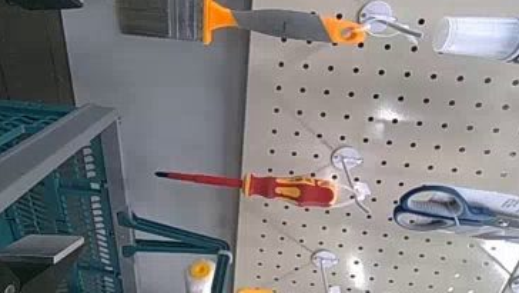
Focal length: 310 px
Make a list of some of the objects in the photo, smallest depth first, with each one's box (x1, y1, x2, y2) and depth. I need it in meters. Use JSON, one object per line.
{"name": "red screwdriver", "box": [155, 172, 338, 207], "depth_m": 0.325}
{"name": "white metal hook", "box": [331, 147, 371, 214], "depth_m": 0.401}
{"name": "white metal hook", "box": [312, 250, 339, 293], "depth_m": 0.469}

